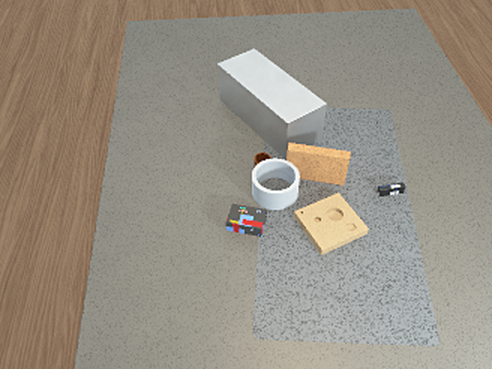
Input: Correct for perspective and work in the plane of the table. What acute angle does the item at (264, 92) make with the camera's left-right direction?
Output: 54°
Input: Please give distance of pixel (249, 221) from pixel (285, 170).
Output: 142 mm
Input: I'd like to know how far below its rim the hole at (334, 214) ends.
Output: 10 mm
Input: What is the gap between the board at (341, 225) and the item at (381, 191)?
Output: 72 mm
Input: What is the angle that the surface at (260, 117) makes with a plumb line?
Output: 0°
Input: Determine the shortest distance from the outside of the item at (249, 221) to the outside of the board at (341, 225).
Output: 51 mm
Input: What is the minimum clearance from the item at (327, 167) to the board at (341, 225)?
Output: 34 mm
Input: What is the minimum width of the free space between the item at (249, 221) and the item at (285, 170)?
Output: 21 mm
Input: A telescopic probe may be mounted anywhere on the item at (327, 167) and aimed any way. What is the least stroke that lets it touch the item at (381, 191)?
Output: 65 mm
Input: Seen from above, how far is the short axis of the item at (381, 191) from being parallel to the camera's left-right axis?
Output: 81°
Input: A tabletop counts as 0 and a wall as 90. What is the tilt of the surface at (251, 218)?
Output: 1°
